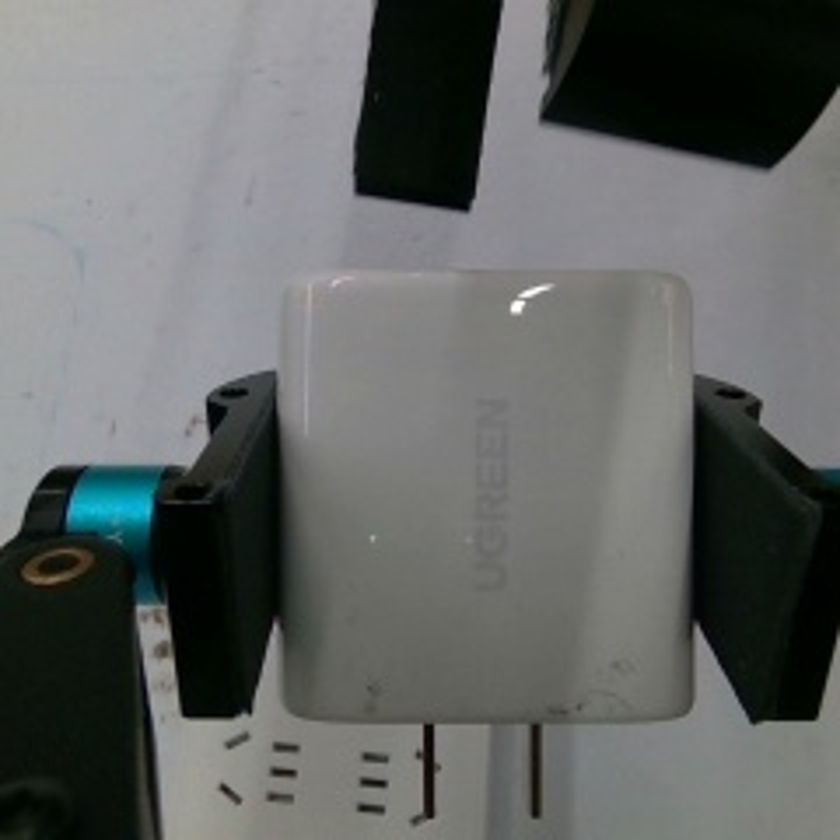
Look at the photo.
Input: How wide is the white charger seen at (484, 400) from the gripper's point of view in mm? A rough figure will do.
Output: 47
